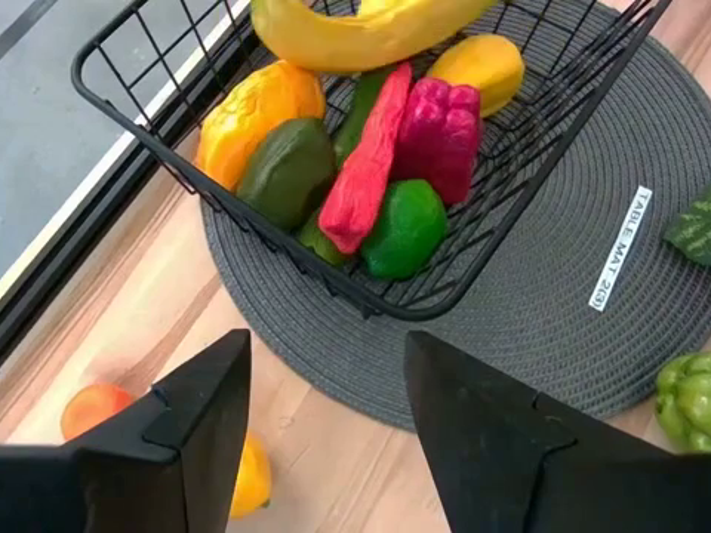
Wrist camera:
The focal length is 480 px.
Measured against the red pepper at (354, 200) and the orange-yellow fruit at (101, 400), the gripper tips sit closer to the red pepper.
